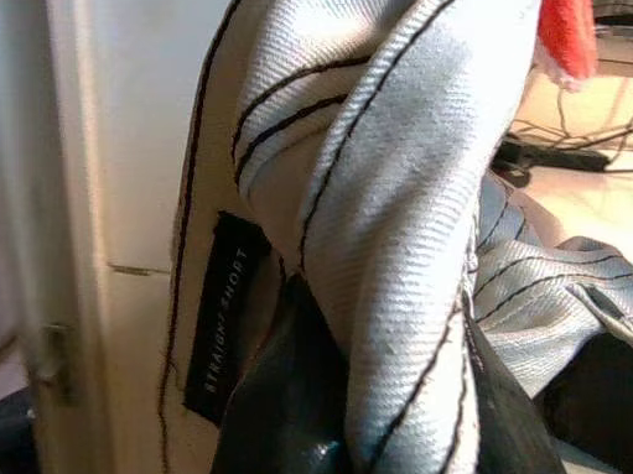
Looking through the camera, point (x=188, y=233) is about 115 millimeters away.
As for the seamed cloth @ (x=415, y=187) and point (x=60, y=47), the farther away is point (x=60, y=47).
Point (x=243, y=337) sits 117 millimeters from the camera.
In this image, the depth of point (x=30, y=319) is roughly 302 millimeters.
